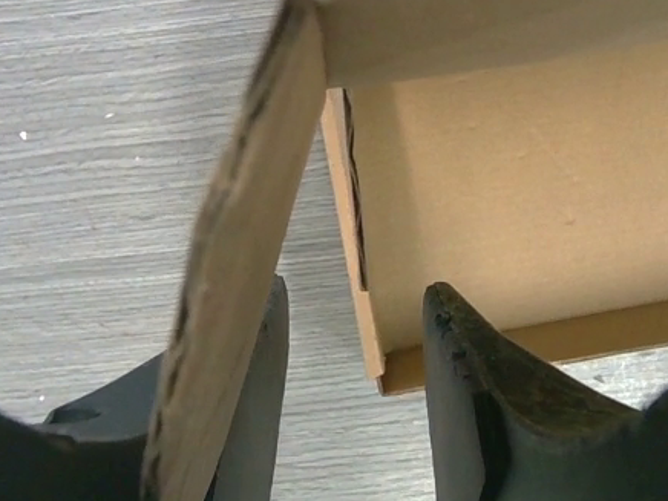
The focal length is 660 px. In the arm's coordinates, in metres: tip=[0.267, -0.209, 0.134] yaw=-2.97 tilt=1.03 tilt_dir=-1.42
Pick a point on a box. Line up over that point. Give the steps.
Box: at (653, 58)
Spot straight below the gripper: (345, 308)
Gap right in the image ≈ 0.129 m
Gap up in the image ≈ 0.104 m
Image right, in the arm's axes = (cos(yaw), sin(yaw)) = (cos(-2.97), sin(-2.97)) = (-0.985, -0.171)
Image up, in the arm's axes = (-sin(yaw), cos(yaw)) = (0.171, -0.985)
Move = gap right · image right + gap up · image up = 0.129 · (-0.985, -0.171) + 0.104 · (0.171, -0.985) = (-0.109, -0.124) m
New position = tip + move = (0.267, -0.209) + (-0.109, -0.124) = (0.158, -0.333) m
Length of the move = √((-0.109)² + (-0.124)²) = 0.165 m
Lined up to begin with (within 0.02 m)? 0.165 ≥ 0.02, so no
